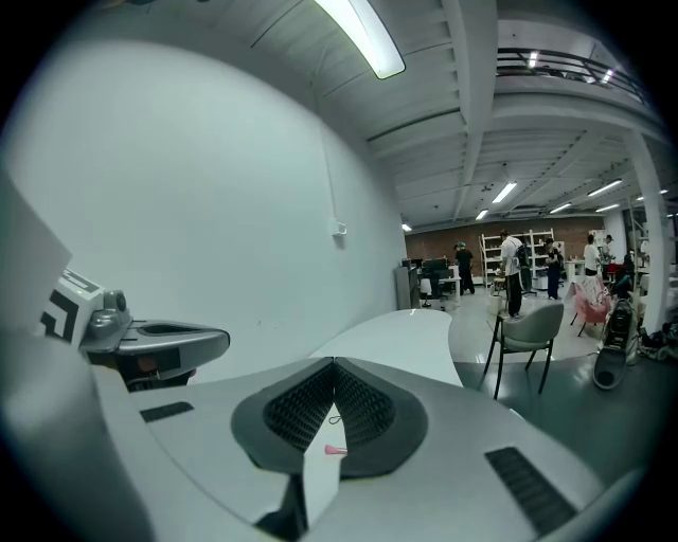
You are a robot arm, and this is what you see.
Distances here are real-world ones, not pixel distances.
[request] From the spot at 397,179, how far is the spot at 484,264?
[reply] 4.52 metres
[request] From the spot at 440,152, how far is the spot at 275,235?
[reply] 2.63 metres
[request] From the spot at 279,219, how far is the spot at 430,304?
[reply] 2.21 metres
[request] Compute the depth of the spot at 440,152 in camera coordinates.
[reply] 1.71 metres
[request] whats closer to the camera the spot at 484,264 or the spot at 279,219
[reply] The spot at 279,219
[request] For this image, determine the depth of the spot at 210,371.
[reply] 0.35 metres
[request] distance camera the spot at 430,304
[reply] 2.05 metres
